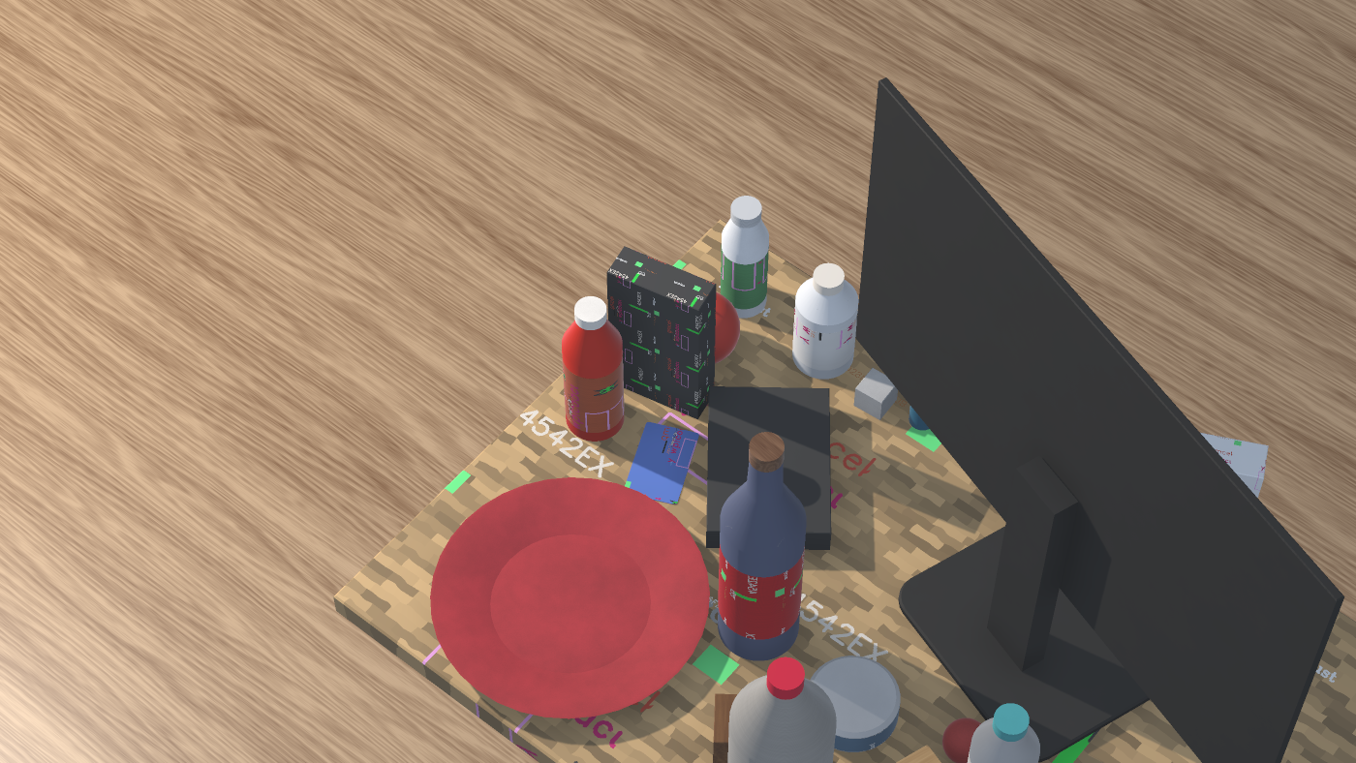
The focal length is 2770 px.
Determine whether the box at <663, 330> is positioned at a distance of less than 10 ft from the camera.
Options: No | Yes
Yes
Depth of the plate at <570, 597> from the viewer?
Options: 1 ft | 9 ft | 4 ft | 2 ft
9 ft
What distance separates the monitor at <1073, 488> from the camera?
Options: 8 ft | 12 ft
8 ft
